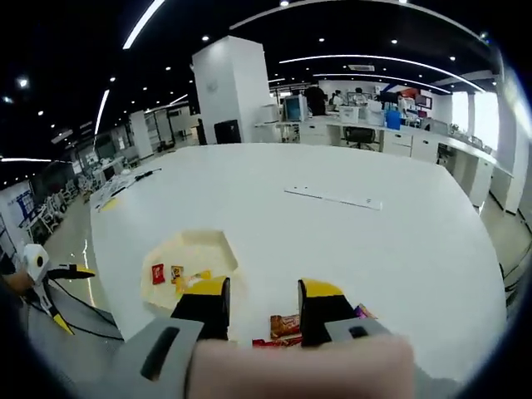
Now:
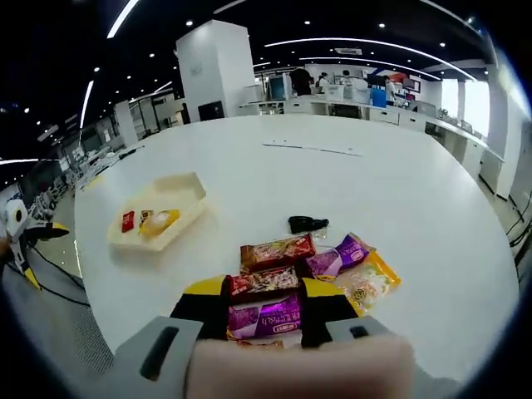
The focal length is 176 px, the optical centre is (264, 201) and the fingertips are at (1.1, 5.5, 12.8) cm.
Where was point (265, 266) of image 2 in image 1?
[290, 332]
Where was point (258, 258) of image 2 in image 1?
[286, 328]
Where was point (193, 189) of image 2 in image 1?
[221, 247]
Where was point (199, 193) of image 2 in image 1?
[230, 259]
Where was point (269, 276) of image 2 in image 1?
[294, 342]
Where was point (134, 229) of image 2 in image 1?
[165, 283]
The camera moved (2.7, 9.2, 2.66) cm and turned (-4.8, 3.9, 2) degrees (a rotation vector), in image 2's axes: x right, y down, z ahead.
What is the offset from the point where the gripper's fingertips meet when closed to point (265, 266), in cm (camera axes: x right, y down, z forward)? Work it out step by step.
In image 1: (290, 332)
Lens distortion: too large to triangulate
Depth by eye ~ 17.4 cm
Right of the camera ~ 0.2 cm
Down from the camera ~ 6.7 cm
From the fingertips = (right, down, depth) - fingertips = (0.2, 6.7, 17.4) - (1.1, 5.5, 12.8) = (-0.9, 1.2, 4.6) cm
Would the fingertips close on that exact spot? no
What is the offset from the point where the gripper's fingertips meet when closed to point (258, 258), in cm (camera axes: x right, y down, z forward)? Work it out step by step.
In image 1: (286, 328)
Lens distortion: too large to triangulate
Depth by eye ~ 18.0 cm
Right of the camera ~ -0.5 cm
Down from the camera ~ 6.0 cm
From the fingertips = (right, down, depth) - fingertips = (-0.5, 6.0, 18.0) - (1.1, 5.5, 12.8) = (-1.6, 0.5, 5.2) cm
Would the fingertips close on that exact spot? no
